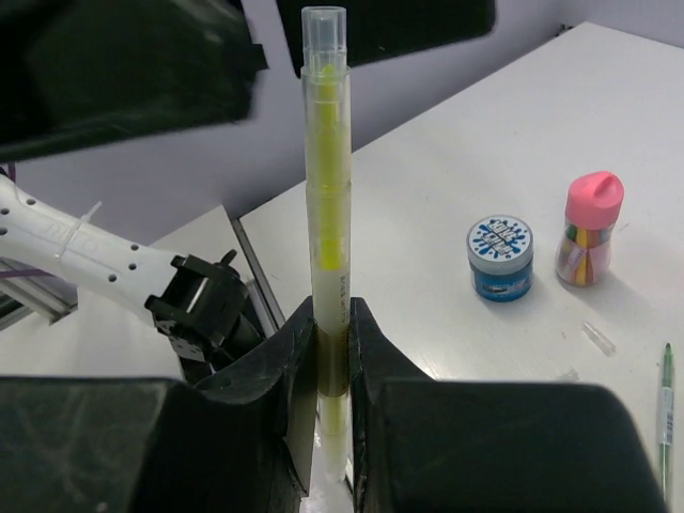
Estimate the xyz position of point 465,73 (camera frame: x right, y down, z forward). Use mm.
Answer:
(208, -330, 763)

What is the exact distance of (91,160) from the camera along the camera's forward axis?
0.572m

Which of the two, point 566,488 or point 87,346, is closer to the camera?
point 566,488

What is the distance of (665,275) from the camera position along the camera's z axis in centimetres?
41.1

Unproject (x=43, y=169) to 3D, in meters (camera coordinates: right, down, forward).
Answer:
(-0.411, -0.112, 0.553)

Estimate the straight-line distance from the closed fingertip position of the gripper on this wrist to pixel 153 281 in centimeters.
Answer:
29.3

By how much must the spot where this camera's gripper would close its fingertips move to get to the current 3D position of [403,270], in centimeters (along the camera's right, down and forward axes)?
(6.9, 0.2, 36.3)

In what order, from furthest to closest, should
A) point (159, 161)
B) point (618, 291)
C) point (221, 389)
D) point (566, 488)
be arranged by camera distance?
1. point (159, 161)
2. point (618, 291)
3. point (221, 389)
4. point (566, 488)

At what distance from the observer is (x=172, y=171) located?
2.071 feet

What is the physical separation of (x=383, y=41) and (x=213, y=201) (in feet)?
2.027

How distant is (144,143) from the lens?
1.932 ft

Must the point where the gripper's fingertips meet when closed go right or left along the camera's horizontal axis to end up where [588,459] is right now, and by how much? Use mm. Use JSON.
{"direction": "right", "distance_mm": 23}

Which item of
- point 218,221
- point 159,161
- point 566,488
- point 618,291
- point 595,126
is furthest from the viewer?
point 218,221

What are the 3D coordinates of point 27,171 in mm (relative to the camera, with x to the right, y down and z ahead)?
(-428, -108, 547)

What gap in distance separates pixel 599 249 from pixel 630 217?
12.1 cm

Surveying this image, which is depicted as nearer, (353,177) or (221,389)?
(221,389)

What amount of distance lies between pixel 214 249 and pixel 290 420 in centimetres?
59.0

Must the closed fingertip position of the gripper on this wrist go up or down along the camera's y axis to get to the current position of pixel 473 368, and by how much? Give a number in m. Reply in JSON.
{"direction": "down", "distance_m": 0.094}

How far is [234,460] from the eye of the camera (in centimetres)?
5.3

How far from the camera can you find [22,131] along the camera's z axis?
0.093m

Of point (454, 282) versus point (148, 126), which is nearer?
point (148, 126)

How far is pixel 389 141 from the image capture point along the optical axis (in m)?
0.684

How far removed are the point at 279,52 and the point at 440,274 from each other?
0.389 m

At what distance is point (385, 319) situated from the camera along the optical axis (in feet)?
1.565

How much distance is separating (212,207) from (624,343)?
0.598 metres

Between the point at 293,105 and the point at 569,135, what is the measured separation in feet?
1.323

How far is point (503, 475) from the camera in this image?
0.029 metres
